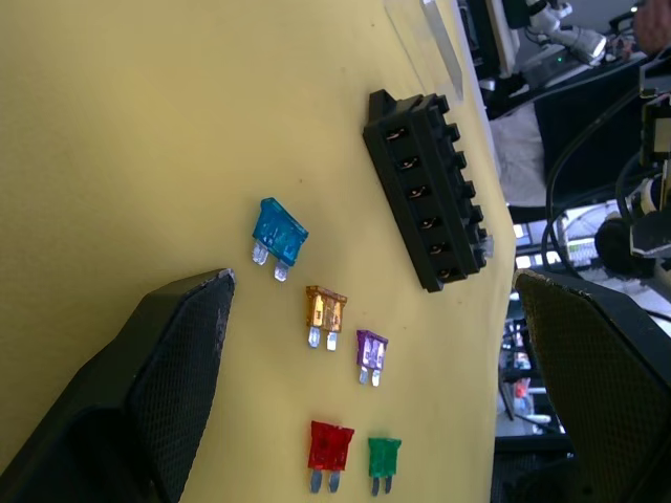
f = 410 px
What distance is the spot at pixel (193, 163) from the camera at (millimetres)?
Roughly 100 mm from the viewpoint.
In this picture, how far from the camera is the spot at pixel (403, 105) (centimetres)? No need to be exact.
Approximately 20 cm.
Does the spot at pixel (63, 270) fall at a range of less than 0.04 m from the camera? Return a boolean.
false
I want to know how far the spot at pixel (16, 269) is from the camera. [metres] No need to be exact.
0.07 m, roughly.
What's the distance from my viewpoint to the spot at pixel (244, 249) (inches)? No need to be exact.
Depth: 4 in.
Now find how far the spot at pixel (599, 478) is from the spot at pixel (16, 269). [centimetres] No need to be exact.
It comes to 10 cm.
